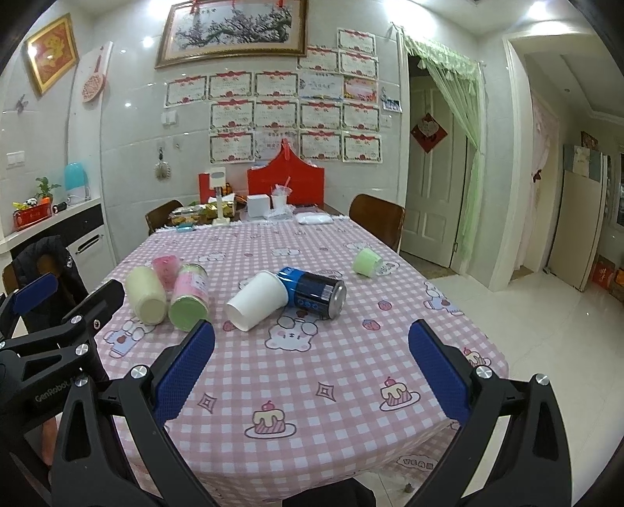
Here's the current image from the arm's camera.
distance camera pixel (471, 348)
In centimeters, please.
29.9 centimetres
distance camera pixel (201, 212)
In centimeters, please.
99.0 centimetres
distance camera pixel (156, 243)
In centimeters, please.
72.2 centimetres
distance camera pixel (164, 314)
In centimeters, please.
34.9 centimetres
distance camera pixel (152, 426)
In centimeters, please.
4.1 centimetres
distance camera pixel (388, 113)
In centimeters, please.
138.8 centimetres
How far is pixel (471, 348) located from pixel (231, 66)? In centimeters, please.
168.0 centimetres
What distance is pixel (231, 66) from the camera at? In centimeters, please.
107.4 centimetres
